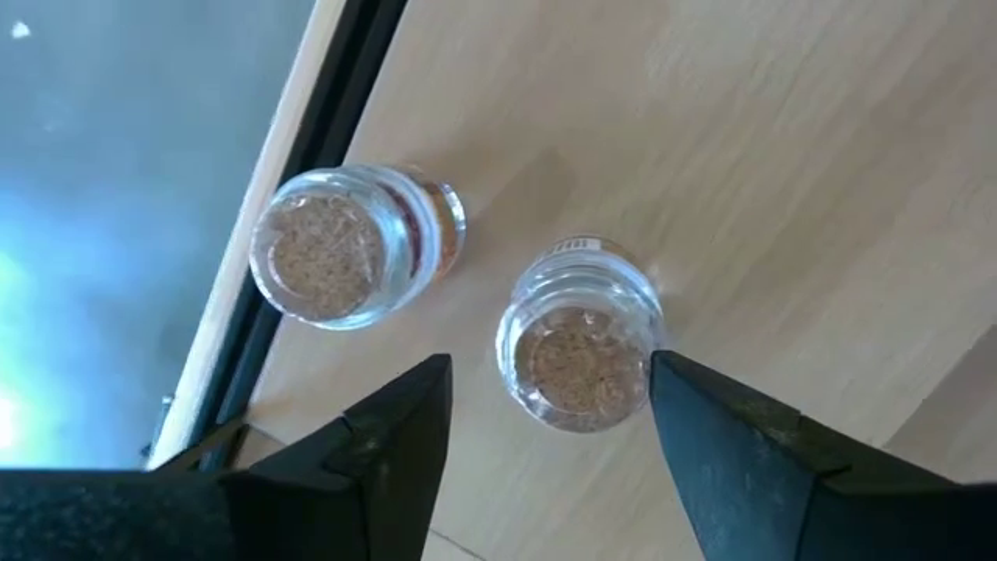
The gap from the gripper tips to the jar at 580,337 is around 1 centimetre.
